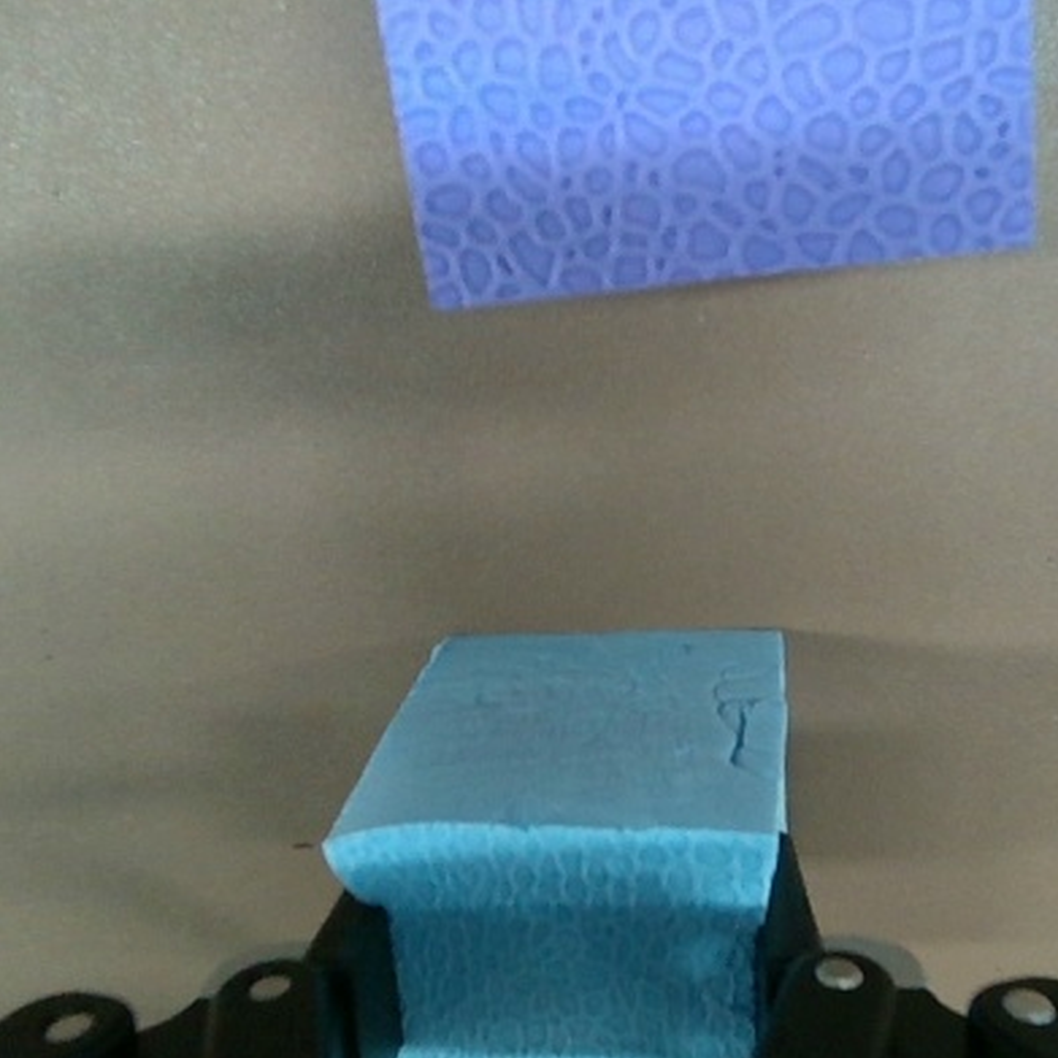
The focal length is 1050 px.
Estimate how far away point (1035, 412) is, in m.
0.157
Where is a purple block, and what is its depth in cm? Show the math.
Position in the image: (702, 71)
Edge pixels: (390, 89), (1032, 81)
Span in the image = √((1032 - 390)² + (89 - 81)²) = 642 px
Physical span ≈ 5.6 cm
Distance from the camera = focal length · physical span / span in the image = 1050 · 5.6 / 642 = 9.2 cm
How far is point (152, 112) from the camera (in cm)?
15.5
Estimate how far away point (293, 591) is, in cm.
18.0
